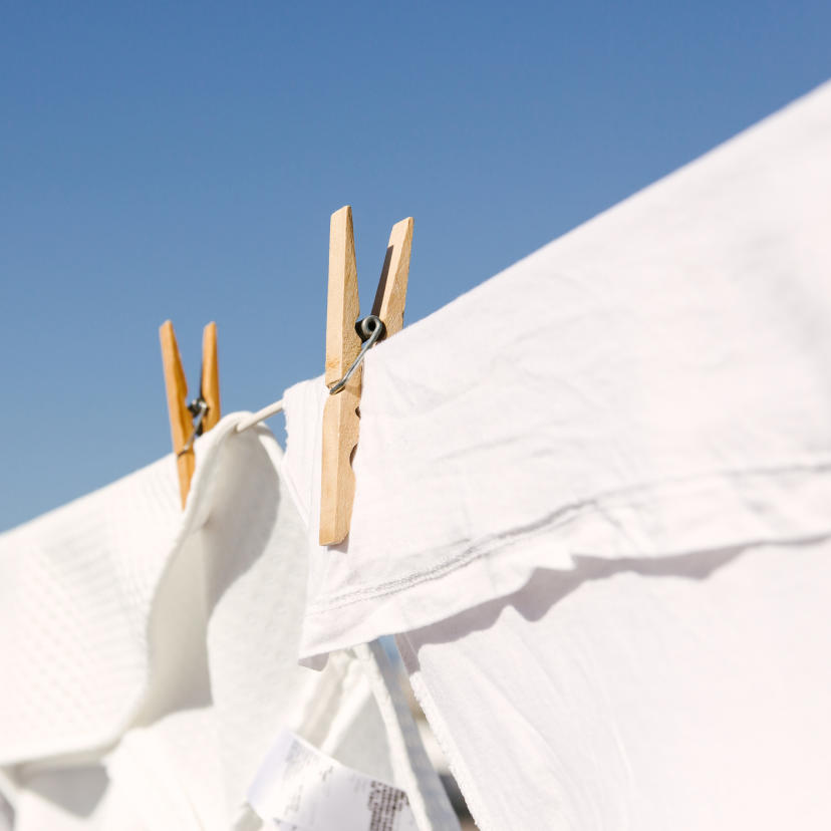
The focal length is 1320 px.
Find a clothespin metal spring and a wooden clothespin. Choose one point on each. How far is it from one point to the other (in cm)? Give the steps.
Clothespin metal spring: at (368, 340), depth ≈ 28.0 cm
Wooden clothespin: at (350, 357), depth ≈ 28.0 cm
Gap across the image ≈ 0.5 cm
Depth gap = 28.0 - 28.0 = 0.0 cm
Distance = sqrt(gap across the image^2 + depth gap^2) = sqrt(0.5^2 + 0.0^2) = 0.5 cm
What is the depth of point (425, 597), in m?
0.259
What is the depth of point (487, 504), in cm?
24.5
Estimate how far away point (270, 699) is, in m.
0.350
